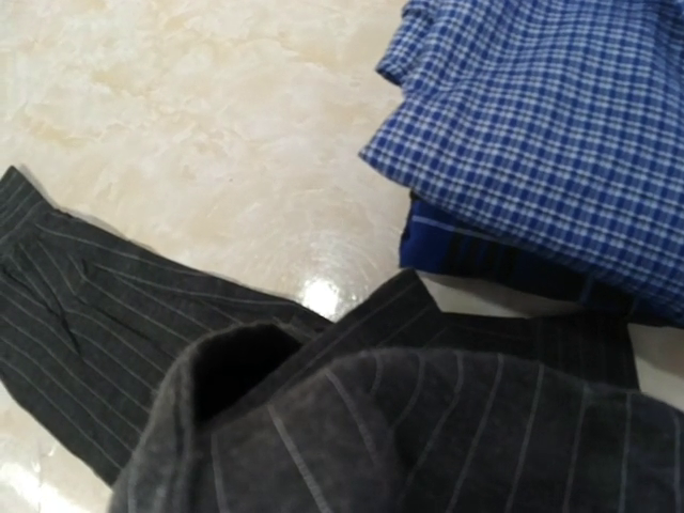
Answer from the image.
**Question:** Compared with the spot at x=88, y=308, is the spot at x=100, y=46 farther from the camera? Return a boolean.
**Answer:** true

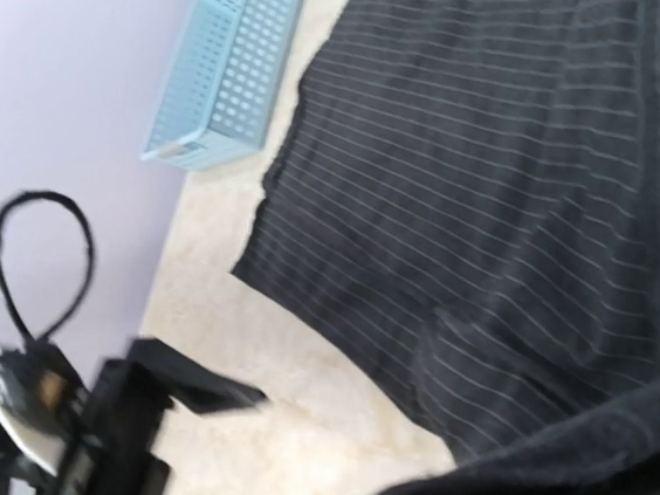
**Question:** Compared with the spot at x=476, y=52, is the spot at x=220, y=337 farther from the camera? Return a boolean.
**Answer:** true

